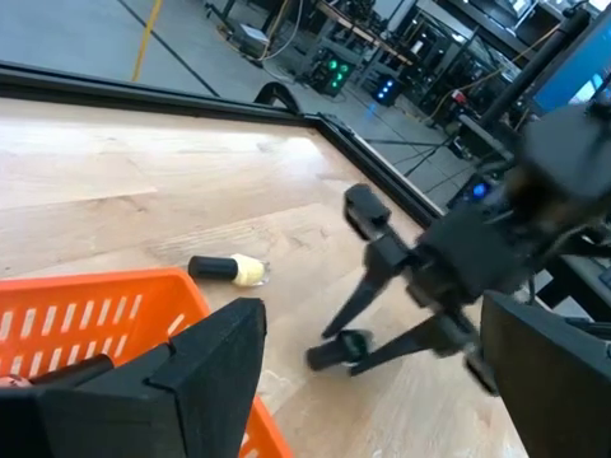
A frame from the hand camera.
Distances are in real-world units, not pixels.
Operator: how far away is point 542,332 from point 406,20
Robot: 5082 millimeters
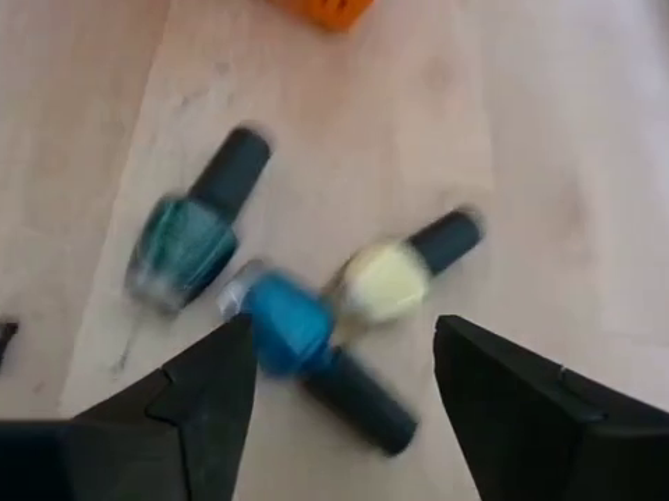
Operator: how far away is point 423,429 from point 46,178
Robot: 136 millimeters
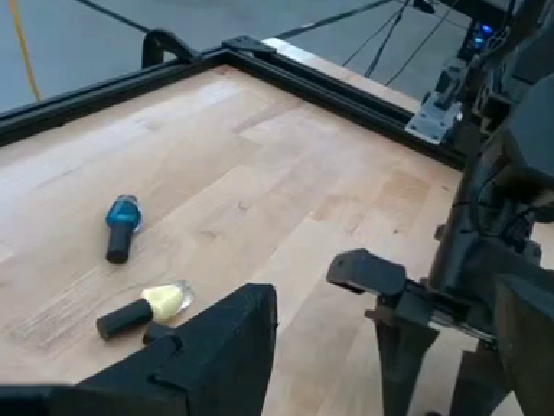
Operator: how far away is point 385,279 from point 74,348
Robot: 194 millimeters
